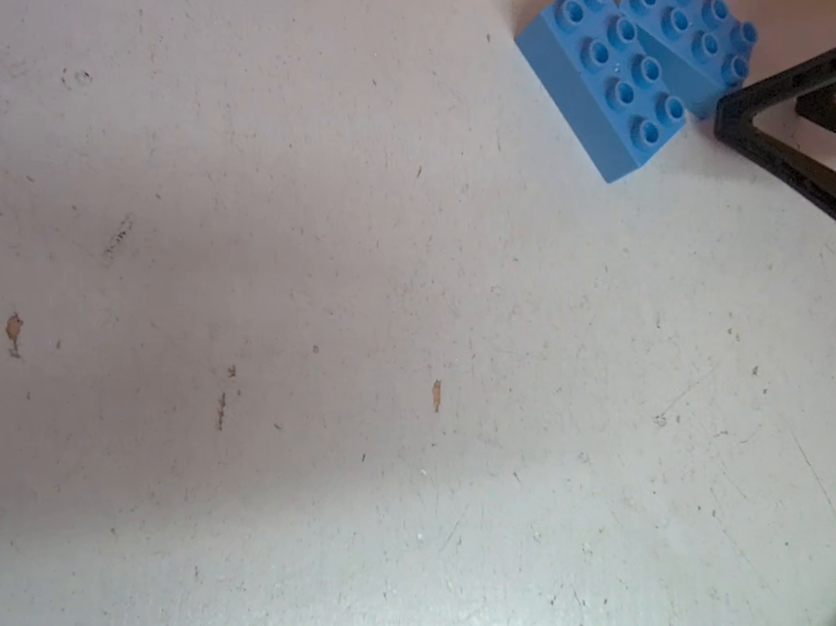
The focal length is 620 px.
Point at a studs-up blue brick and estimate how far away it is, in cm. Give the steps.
Position in the image: (585, 54)
Opposite edges: (554, 1), (653, 155)
Size in pixels = sqrt((653 - 554)^2 + (155 - 1)^2) = 183 px
Real size ≈ 6.1 cm
Distance = focal length * real size / size in pixels = 620 * 6.1 / 183 = 20.7 cm
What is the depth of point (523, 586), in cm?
21.4
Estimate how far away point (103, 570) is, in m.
0.167
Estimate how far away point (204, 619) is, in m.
0.175
